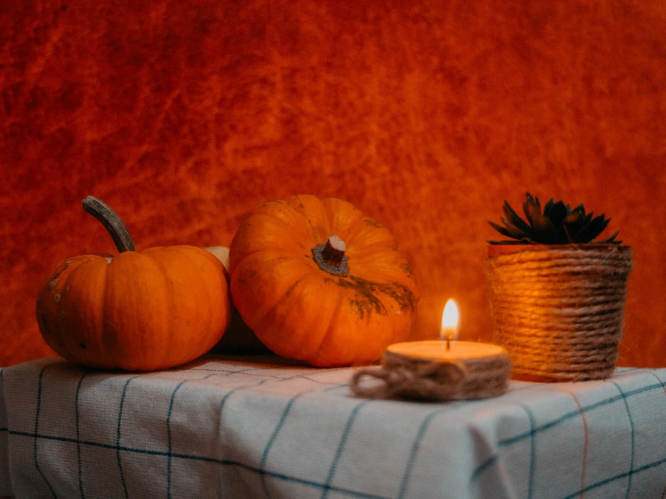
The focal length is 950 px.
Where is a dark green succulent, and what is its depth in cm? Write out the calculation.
Location: (551, 224)
Opposite edges: (488, 221), (616, 232)
Size in pixels = √((616 − 488)² + (232 − 221)²) = 128 px
Actual size ≈ 6.7 cm
Distance = focal length × actual size / size in pixels = 950 × 6.7 / 128 = 49.7 cm
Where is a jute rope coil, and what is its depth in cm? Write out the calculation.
Location: (433, 378)
Opposite edges: (351, 380), (508, 375)
Size in pixels = √((508 − 351)² + (380 − 375)²) = 157 px
Actual size ≈ 7.2 cm
Distance = focal length × actual size / size in pixels = 950 × 7.2 / 157 = 43.6 cm
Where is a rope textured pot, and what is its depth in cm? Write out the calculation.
Location: (558, 292)
Opposite edges: (535, 197), (571, 380)
Size in pixels = √((571 − 535)² + (380 − 197)²) = 187 px
Actual size ≈ 9.5 cm
Distance = focal length × actual size / size in pixels = 950 × 9.5 / 187 = 48.3 cm
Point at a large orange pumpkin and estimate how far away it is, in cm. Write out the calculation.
Location: (134, 304)
Opposite edges: (36, 307), (230, 300)
Size in pixels = √((230 − 36)² + (307 − 300)²) = 194 px
Actual size ≈ 10.6 cm
Distance = focal length × actual size / size in pixels = 950 × 10.6 / 194 = 51.9 cm
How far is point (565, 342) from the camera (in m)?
0.482
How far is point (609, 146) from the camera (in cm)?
66.0
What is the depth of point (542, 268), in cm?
48.5
